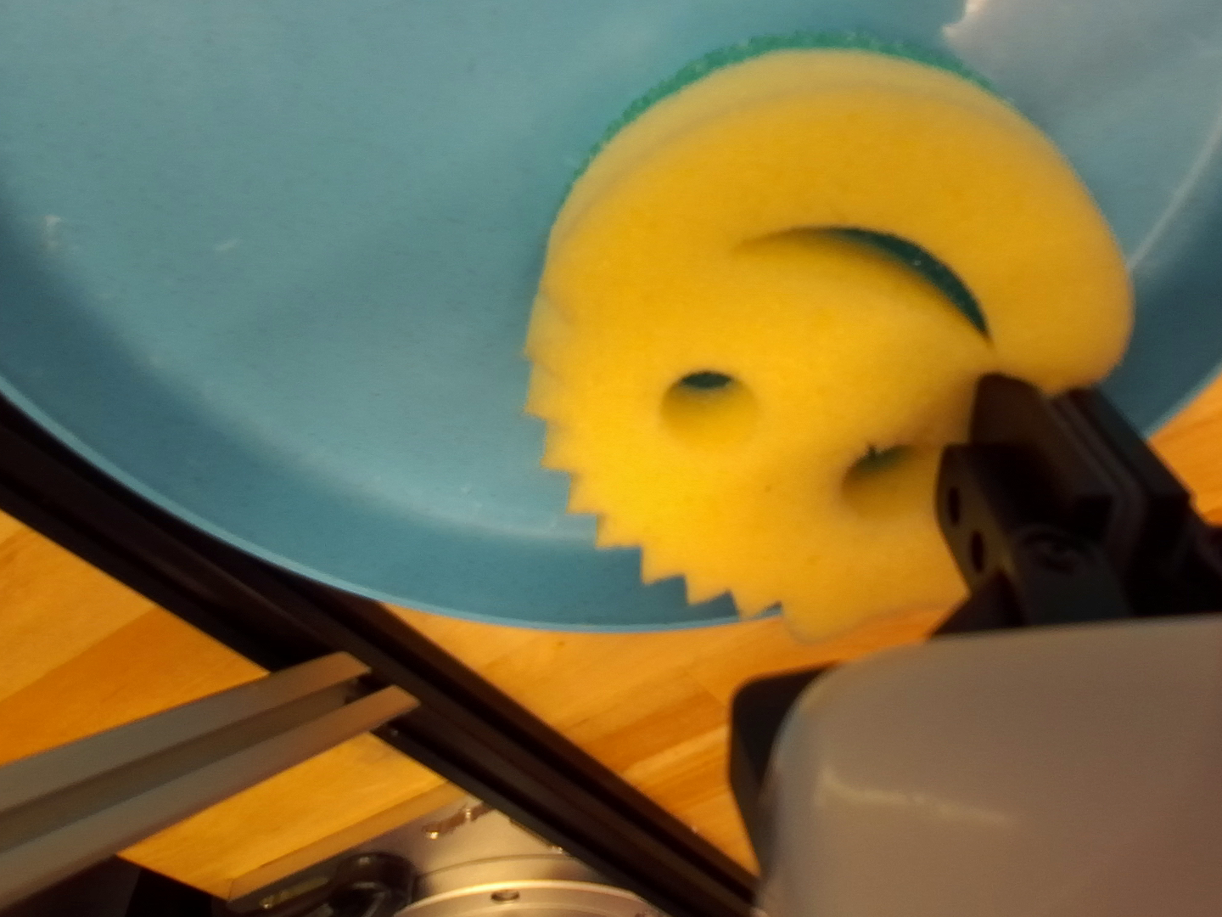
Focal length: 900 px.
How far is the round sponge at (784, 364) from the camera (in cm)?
15.4
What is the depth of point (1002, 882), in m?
0.061
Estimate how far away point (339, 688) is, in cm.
20.9
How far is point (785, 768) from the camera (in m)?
0.072
